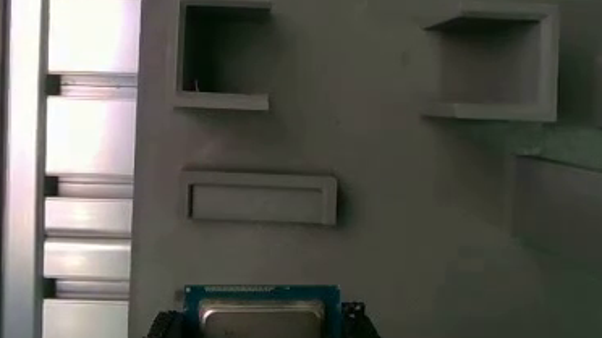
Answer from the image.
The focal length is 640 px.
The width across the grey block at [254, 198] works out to 0.018 meters.
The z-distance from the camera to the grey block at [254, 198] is 0.234 meters.
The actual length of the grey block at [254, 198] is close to 0.055 meters.
